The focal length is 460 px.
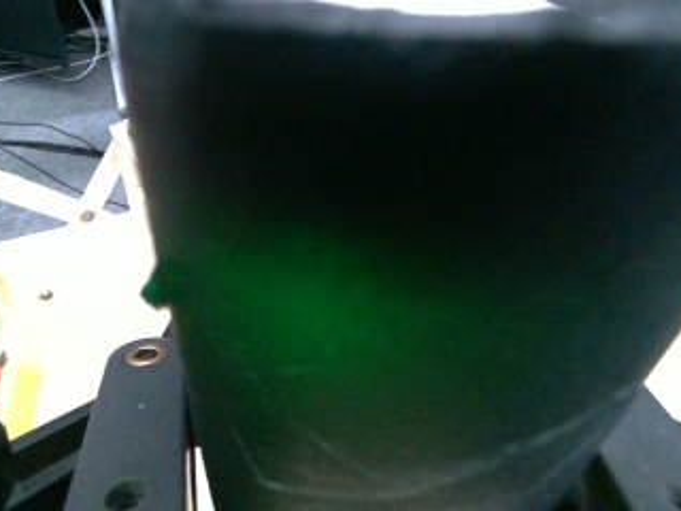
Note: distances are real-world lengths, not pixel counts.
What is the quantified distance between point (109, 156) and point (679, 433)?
0.255 meters

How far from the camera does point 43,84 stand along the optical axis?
161.1 centimetres

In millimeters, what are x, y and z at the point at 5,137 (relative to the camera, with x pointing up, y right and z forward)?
(379, -1074, 1383)

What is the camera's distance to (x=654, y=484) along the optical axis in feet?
0.191

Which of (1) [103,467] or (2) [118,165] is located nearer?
(1) [103,467]

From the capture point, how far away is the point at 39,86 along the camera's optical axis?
1601 mm

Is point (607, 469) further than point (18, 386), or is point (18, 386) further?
point (18, 386)

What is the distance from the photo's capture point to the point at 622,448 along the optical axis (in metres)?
0.064

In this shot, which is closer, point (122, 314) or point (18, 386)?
point (18, 386)

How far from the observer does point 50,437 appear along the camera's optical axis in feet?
0.221

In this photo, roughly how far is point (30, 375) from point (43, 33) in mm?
1700

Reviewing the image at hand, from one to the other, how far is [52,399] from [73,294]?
0.086 meters

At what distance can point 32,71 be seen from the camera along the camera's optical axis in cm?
165.7

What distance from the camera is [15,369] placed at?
245 mm

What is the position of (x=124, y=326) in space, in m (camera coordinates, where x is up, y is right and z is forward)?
(-0.052, -0.158, 0.324)

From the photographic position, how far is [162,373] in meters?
0.073

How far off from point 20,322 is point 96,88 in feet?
5.584
